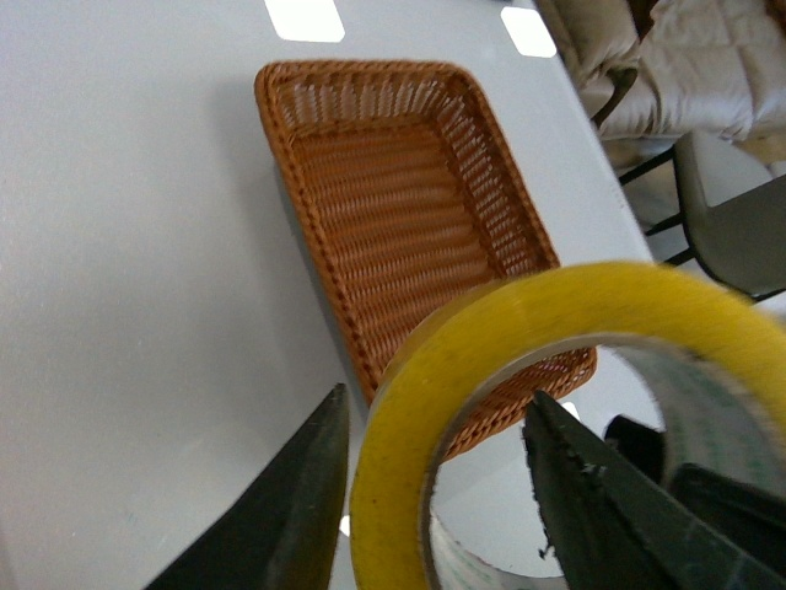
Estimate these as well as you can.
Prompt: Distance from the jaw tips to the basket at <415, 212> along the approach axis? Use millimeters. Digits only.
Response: 388

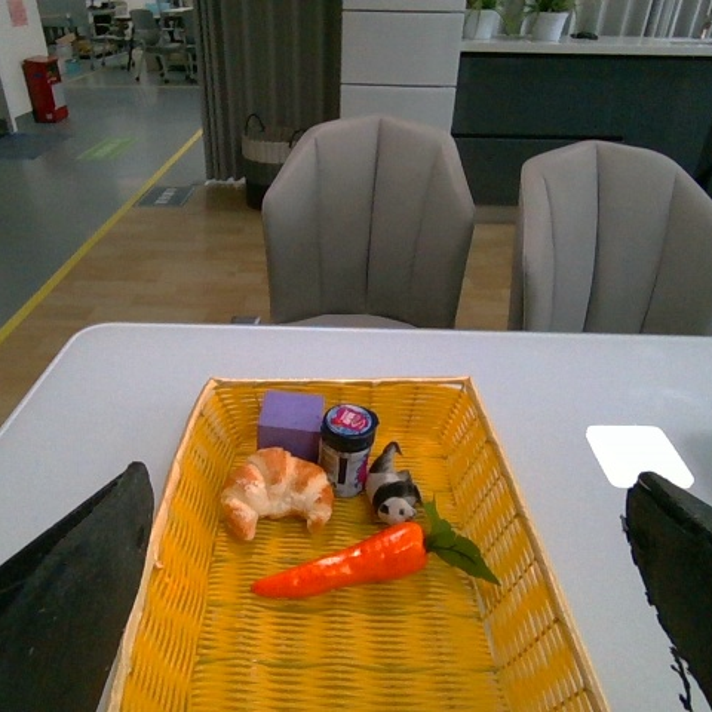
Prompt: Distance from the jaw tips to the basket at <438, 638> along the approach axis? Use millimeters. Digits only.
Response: 195

